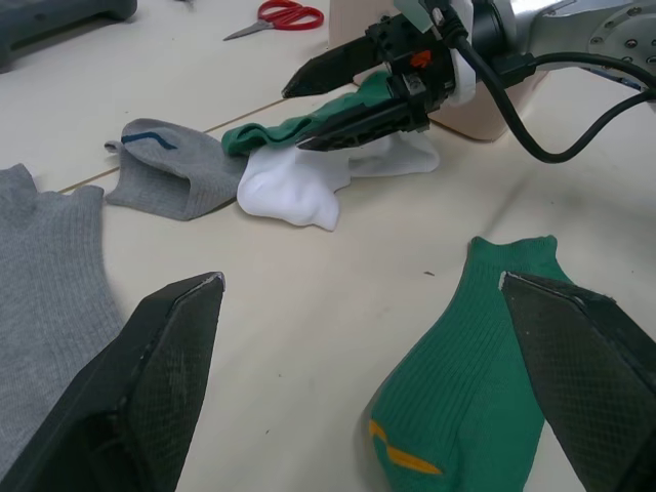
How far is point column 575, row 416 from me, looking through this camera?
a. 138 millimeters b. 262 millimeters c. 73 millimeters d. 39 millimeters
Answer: c
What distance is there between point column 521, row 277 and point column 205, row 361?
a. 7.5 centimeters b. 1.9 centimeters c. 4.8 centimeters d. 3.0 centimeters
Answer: a
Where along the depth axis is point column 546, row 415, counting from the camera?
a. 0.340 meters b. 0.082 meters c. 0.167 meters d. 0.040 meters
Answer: b
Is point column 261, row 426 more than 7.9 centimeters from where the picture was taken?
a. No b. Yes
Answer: b
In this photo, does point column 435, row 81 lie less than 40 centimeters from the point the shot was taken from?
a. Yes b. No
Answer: a
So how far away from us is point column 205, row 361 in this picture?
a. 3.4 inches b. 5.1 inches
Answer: a
